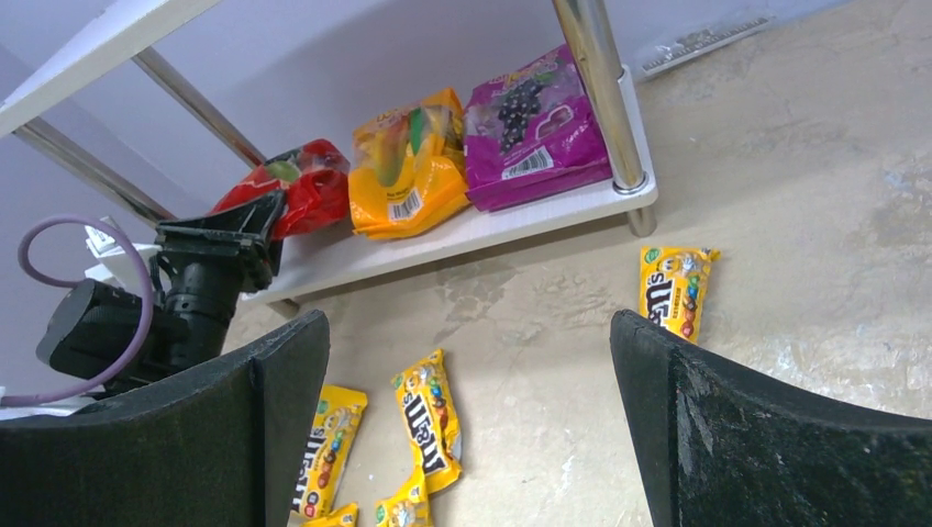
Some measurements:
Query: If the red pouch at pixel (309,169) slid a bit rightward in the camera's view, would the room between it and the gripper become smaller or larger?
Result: smaller
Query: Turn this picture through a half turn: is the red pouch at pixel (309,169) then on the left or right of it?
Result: right
